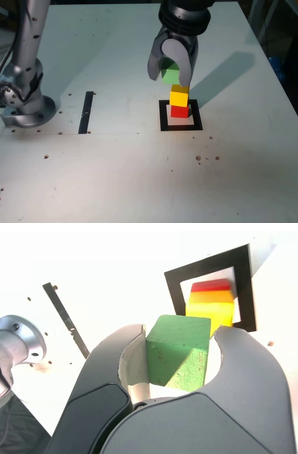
Distance of the red cube at <212, 285> from the lens?
A. 54.3 cm
B. 19.3 cm
C. 32.4 cm
D. 91.1 cm
B. 19.3 cm

Distance from the yellow cube at <212, 309> to the spot at pixel <86, 292>?
A. 19.0 cm
B. 38.5 cm
A. 19.0 cm

What's the range from the camera to the green cube at <179, 349>?
A. 10.4 cm
B. 7.2 cm
A. 10.4 cm

Estimate the distance that separates the green cube at <179, 349> and the red cube at <212, 285>.
A. 23.4 cm
B. 12.1 cm
C. 6.2 cm
B. 12.1 cm

What's the distance to the spot at pixel <185, 352> from the camera position?
A. 4.2 cm
B. 2.7 cm
C. 6.6 cm
D. 10.4 cm
D. 10.4 cm

